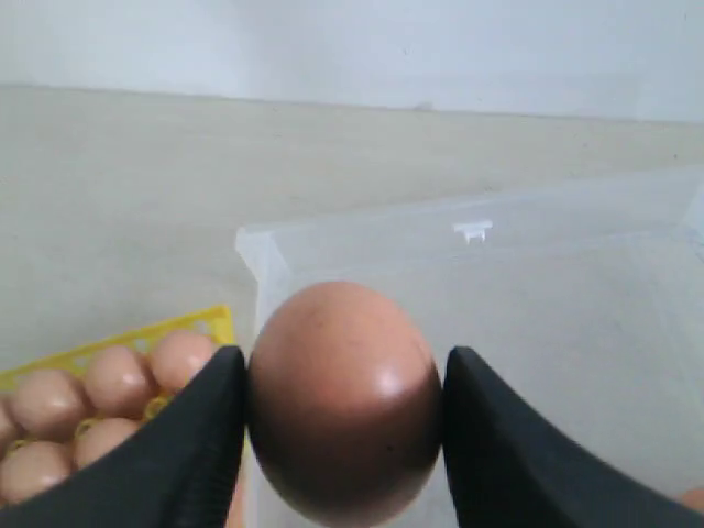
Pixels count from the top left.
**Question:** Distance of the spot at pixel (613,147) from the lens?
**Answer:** 48.8 cm

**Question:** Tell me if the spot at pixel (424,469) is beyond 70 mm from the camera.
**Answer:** Yes

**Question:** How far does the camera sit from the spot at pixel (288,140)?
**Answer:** 57.4 cm

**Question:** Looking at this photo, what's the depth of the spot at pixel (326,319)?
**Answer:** 10.8 cm

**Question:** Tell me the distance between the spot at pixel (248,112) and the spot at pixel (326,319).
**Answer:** 54.5 cm

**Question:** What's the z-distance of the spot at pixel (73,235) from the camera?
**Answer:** 54.2 cm

